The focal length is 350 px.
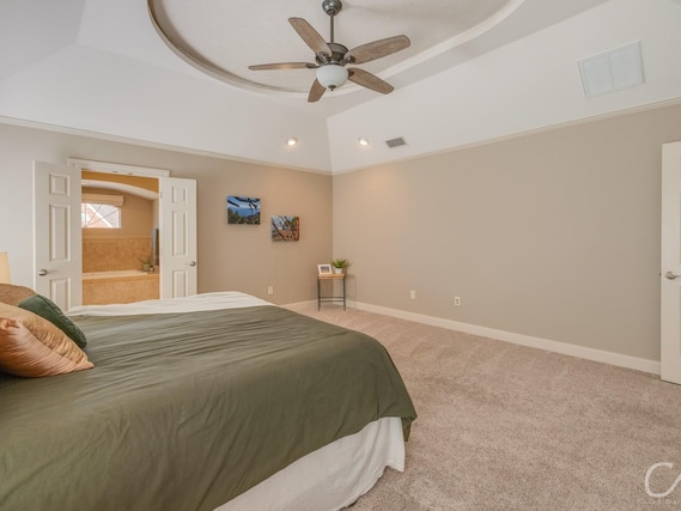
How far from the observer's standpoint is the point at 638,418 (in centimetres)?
248

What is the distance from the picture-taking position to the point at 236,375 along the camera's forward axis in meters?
1.46

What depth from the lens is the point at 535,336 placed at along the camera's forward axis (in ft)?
13.1

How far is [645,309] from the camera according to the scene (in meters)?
3.30

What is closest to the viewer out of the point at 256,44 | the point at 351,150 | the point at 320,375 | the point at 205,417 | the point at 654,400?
the point at 205,417

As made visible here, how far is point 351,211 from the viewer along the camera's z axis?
6143mm

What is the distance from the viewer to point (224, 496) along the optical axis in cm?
128

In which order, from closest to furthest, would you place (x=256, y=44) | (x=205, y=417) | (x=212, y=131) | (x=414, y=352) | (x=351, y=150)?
(x=205, y=417), (x=256, y=44), (x=414, y=352), (x=212, y=131), (x=351, y=150)

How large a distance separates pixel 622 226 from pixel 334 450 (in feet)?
11.5

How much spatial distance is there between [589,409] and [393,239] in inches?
133

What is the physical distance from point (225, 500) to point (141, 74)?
157 inches

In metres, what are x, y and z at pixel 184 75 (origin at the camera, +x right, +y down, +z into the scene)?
(-1.68, -1.94, 3.78)

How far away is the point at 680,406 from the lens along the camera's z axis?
264 cm

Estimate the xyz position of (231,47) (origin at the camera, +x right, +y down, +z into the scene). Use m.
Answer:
(-1.04, -1.99, 3.34)

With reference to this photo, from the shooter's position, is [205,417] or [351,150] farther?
[351,150]

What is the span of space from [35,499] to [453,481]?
180 centimetres

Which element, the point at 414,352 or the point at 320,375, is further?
the point at 414,352

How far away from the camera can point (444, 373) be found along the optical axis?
3279 millimetres

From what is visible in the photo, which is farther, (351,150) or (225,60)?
(351,150)

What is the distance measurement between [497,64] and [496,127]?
0.85 meters

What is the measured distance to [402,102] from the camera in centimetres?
430

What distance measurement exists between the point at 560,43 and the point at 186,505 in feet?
13.4

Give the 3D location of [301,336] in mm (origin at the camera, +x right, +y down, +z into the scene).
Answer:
(-225, 466, 1989)
